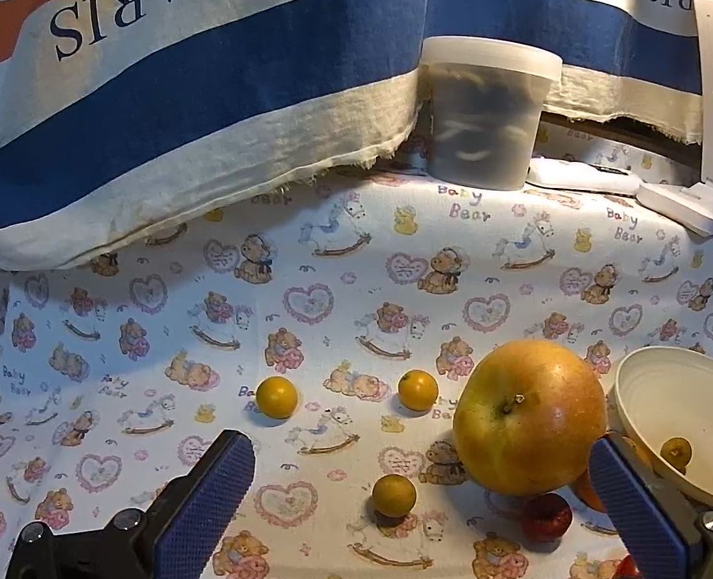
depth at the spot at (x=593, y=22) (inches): 9
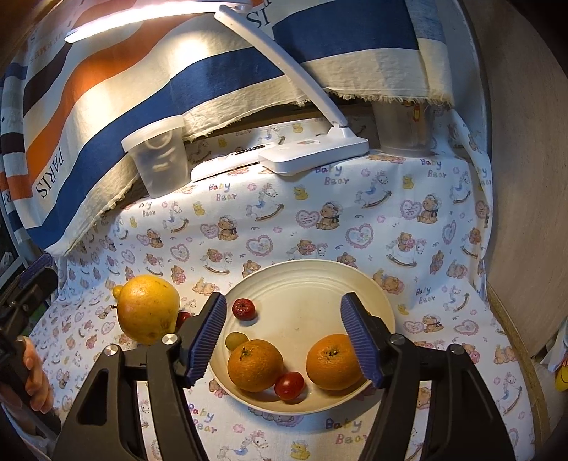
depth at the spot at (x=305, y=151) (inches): 9
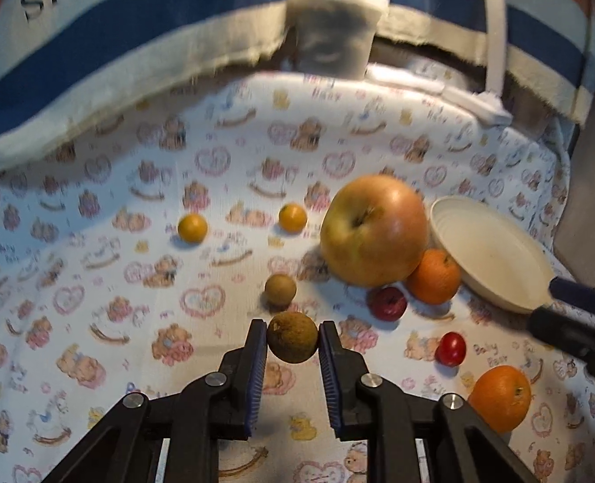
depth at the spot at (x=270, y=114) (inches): 9
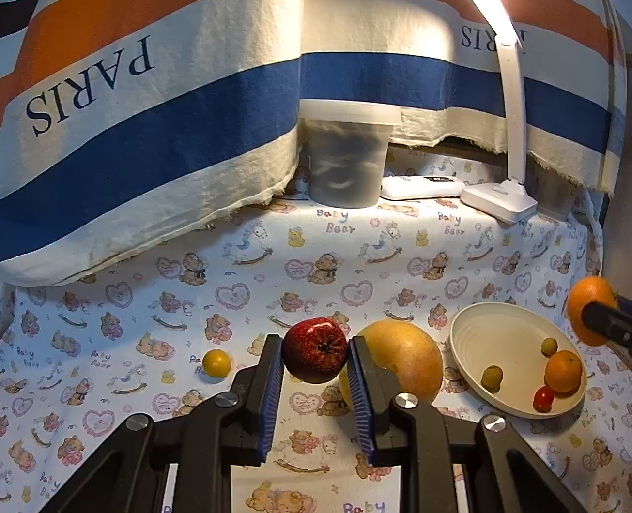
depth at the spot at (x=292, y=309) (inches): 12
